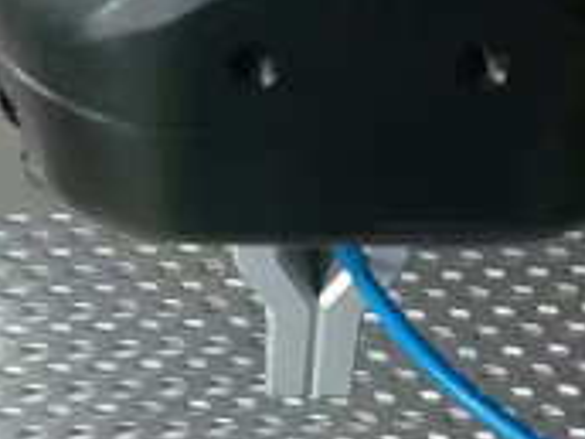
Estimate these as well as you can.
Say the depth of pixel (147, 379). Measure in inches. 17.3 in
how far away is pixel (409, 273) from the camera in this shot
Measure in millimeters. 479 mm
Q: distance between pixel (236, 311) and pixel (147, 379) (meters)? 0.051 m
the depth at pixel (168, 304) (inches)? 18.2 in
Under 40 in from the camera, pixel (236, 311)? yep
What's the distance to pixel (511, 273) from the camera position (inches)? 18.9 in
